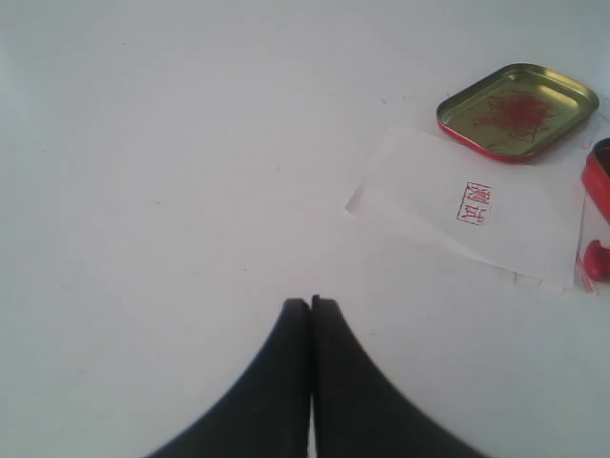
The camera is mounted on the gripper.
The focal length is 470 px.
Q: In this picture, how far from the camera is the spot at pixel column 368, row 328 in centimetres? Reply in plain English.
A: The distance between the lens and the spot at pixel column 368, row 328 is 24.9 cm.
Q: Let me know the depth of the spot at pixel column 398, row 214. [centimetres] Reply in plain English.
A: In camera coordinates, the spot at pixel column 398, row 214 has a depth of 30.8 cm.
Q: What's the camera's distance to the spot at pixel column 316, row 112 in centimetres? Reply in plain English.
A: From the viewpoint of this photo, the spot at pixel column 316, row 112 is 39.3 cm away.
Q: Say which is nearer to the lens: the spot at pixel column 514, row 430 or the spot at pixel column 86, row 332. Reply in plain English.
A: The spot at pixel column 514, row 430 and the spot at pixel column 86, row 332 differ in depth, and the closer of them is the spot at pixel column 514, row 430.
